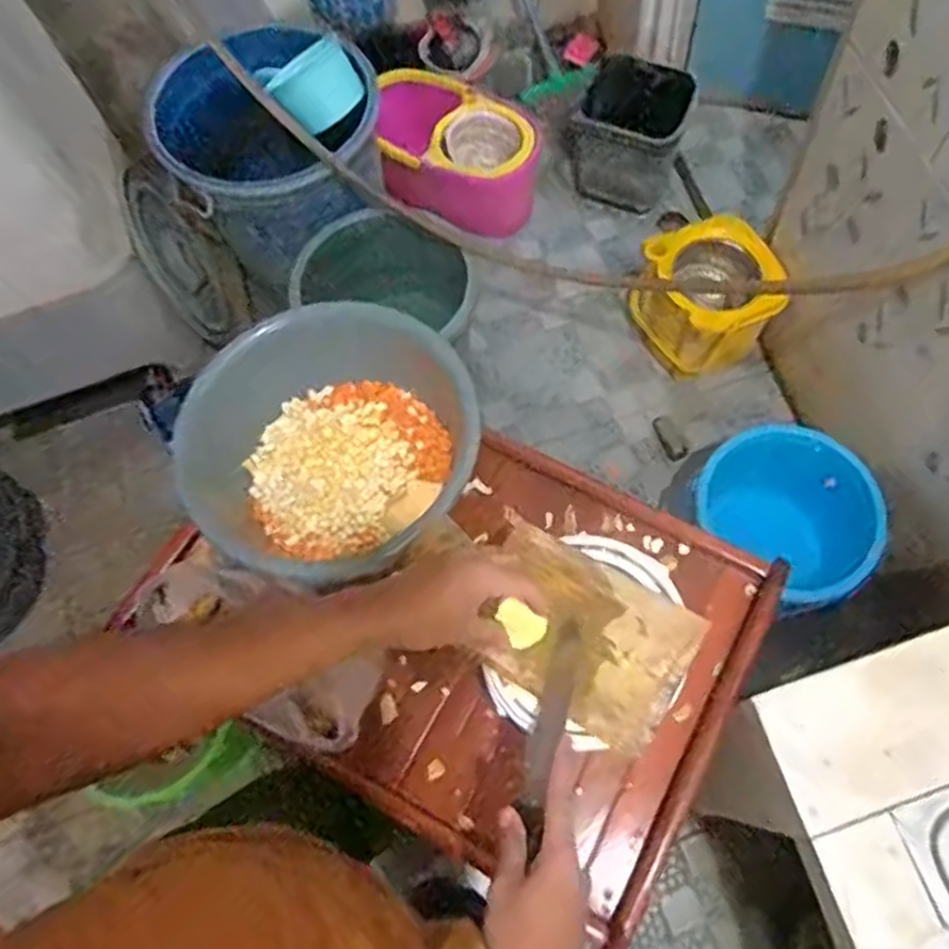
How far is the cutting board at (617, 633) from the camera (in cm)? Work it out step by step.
Endpoints: (502, 543), (700, 649)
True span: about 18.8 cm
Apparent span = sqrt((700 - 502)^2 + (649 - 543)^2) = 225 px
Focal length: about 730 px
Distance = focal length * true span / apparent span = 730 * 18.8 / 225 = 61.0 cm
